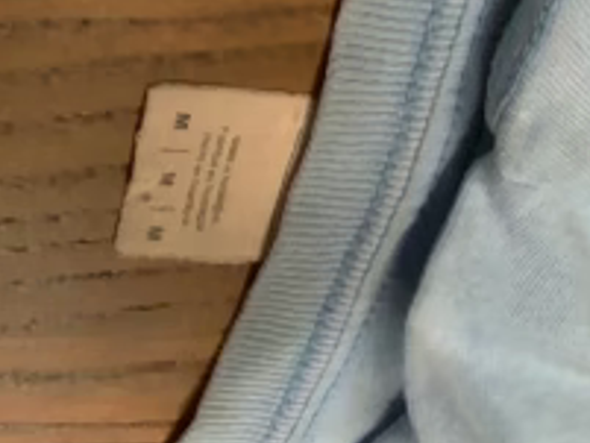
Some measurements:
Q1. Distance, pixel <4, 382> to pixel <406, 115> (centimetres)? Tell me briefly.
A1. ~7.1 cm

Q2. I want to know how far pixel <101, 412> is from the camera. (in centimetres) Tell me briefly.
A2. Close to 14.9 cm.

Q3. I need the depth offset of pixel <253, 356> relative to pixel <406, 115>, please. (in centimetres) Answer in a sentence.
A3. Pixel <253, 356> sits 2.0 cm further back.

Q4. What distance separates pixel <230, 186> from the camera (centimetres)? Answer in a sentence.
A4. The camera is 13.6 cm from pixel <230, 186>.

Q5. Please report the distance between the lens and pixel <506, 33>. (in centimetres) Tell me briefly.
A5. Approximately 12.9 cm.

Q6. From the camera, how far is pixel <4, 382> (centimetres)? Tell me briefly.
A6. 14.0 cm from the camera.

Q7. Camera-to-pixel <139, 280> range (centimetres)? Answer in a sentence.
A7. The camera is 13.9 cm from pixel <139, 280>.

Q8. Length of the straight line joining pixel <101, 412> and pixel <506, 33> (centimetres)? Answer in a sentence.
A8. The distance is about 8.3 cm.

